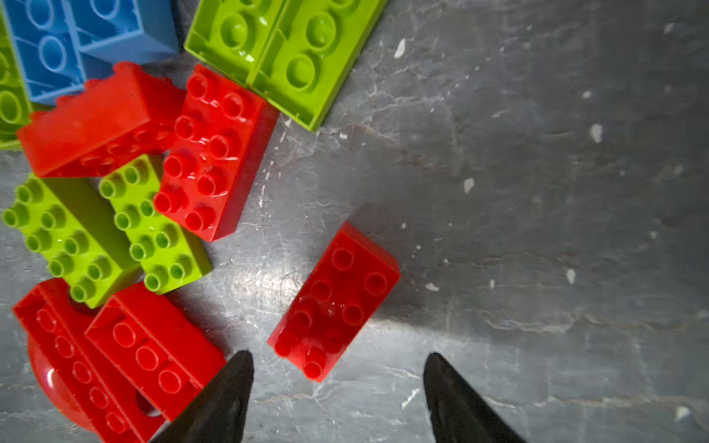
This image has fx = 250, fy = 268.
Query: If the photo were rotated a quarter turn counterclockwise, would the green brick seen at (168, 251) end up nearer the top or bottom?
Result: bottom
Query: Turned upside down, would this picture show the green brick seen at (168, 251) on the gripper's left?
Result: no
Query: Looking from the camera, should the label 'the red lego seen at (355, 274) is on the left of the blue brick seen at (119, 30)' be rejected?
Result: yes
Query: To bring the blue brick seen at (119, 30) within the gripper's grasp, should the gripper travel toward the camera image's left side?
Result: yes
